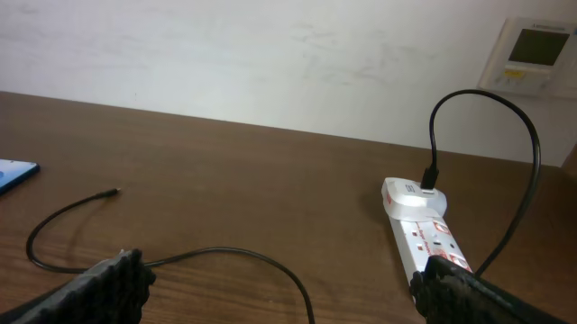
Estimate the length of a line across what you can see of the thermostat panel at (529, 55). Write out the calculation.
Actual size ≈ 13.5 cm
Opposite edges: (527, 95), (532, 19)
Size in pixels = √((532 − 527)² + (95 − 19)²) = 76 px
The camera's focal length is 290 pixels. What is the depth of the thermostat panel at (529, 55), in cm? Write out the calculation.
Distance from the camera = focal length × actual size ÷ size in pixels = 290 × 13.5 ÷ 76 = 51.5 cm
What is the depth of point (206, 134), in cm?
56.6
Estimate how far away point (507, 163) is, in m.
0.616
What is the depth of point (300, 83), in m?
0.587
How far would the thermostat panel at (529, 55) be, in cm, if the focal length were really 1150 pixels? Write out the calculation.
Distance from the camera = focal length × actual size ÷ size in pixels = 1150 × 13.5 ÷ 76 = 204.3 cm
